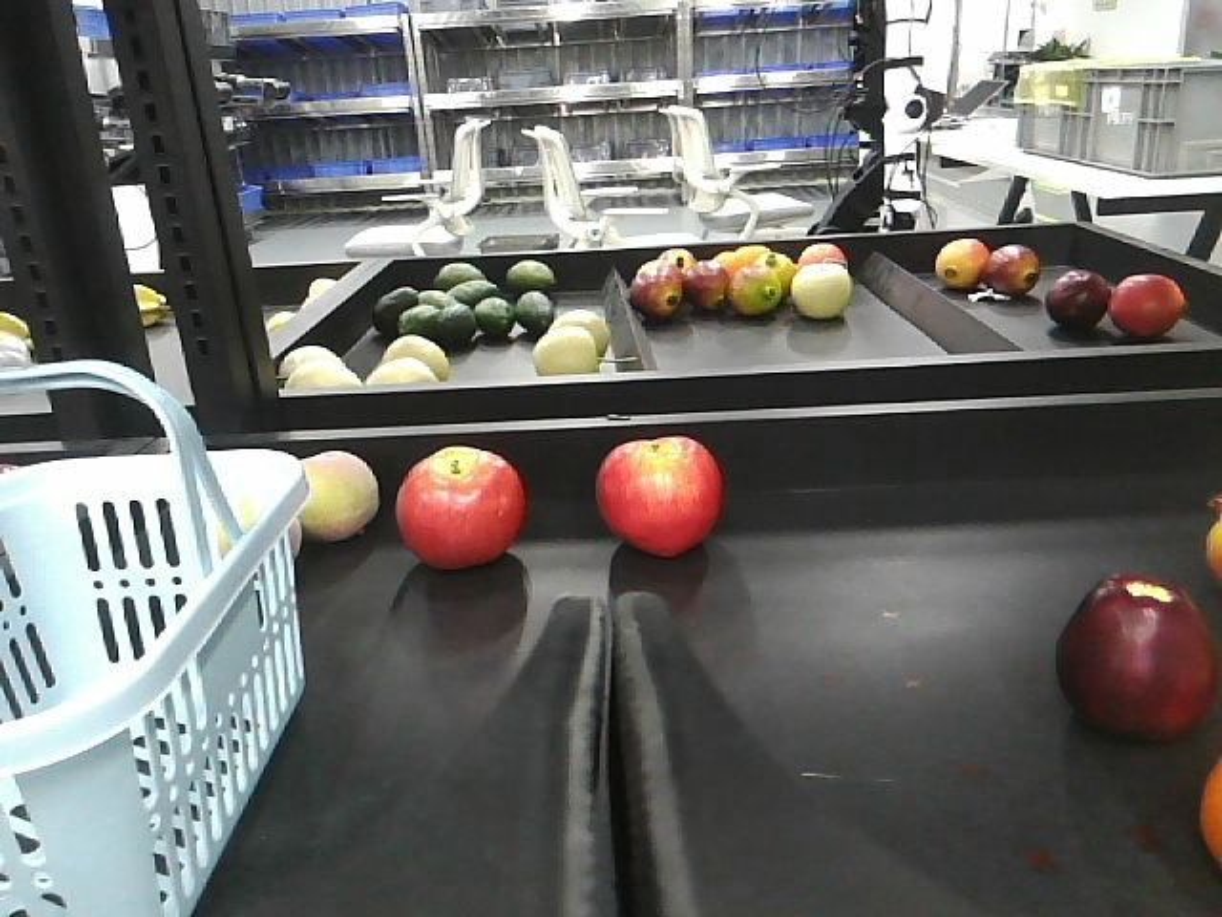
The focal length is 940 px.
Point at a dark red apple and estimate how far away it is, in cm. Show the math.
Pixel: (1075, 300)
Edge pixels: (1050, 285), (1104, 312)
Size in pixels = sqrt((1104 - 1050)**2 + (312 - 285)**2) = 60 px
Actual size ~ 7.2 cm
Distance = focal length * actual size / size in pixels = 940 * 7.2 / 60 = 112.8 cm
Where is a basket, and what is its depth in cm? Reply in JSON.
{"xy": [149, 660], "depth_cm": 36.8}
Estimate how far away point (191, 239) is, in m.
0.81
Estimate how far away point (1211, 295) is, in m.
1.16
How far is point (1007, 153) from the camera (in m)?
2.46
